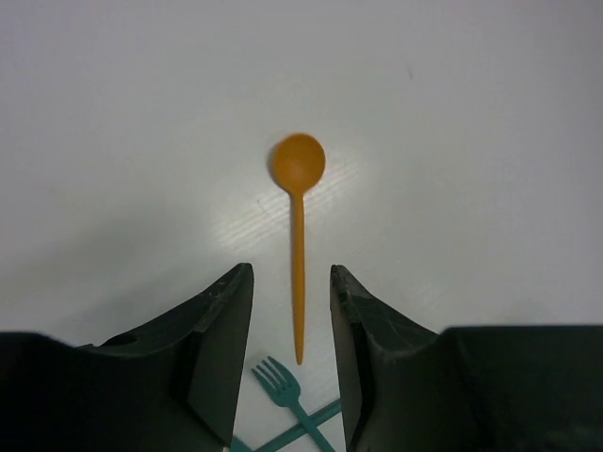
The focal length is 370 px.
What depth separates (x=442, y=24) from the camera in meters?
0.324

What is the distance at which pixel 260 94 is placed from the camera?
0.277m

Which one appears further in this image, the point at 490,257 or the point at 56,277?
the point at 490,257

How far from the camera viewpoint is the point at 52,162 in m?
0.237

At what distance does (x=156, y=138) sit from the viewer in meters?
0.255

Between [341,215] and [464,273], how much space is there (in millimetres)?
127

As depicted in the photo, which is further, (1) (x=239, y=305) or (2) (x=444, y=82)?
(2) (x=444, y=82)

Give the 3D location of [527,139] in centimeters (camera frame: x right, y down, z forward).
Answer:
(21.3, -8.7, 34.7)

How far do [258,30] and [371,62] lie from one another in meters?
0.095

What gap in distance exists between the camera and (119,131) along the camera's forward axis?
24.9 centimetres

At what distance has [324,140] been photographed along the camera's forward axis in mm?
290

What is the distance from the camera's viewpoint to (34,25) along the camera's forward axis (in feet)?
0.774

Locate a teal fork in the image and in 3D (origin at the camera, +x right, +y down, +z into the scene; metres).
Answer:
[283,386], at (-0.015, 0.115, 0.272)

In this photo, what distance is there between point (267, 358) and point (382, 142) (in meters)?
0.194

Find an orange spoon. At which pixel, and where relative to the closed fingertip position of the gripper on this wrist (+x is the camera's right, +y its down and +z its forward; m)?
[298,217], offset (0.001, -0.027, 0.129)

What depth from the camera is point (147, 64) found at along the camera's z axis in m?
0.255

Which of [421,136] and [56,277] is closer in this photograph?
[56,277]

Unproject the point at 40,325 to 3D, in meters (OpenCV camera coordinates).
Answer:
(-0.168, 0.060, 0.233)

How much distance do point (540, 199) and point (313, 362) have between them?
26.5 cm
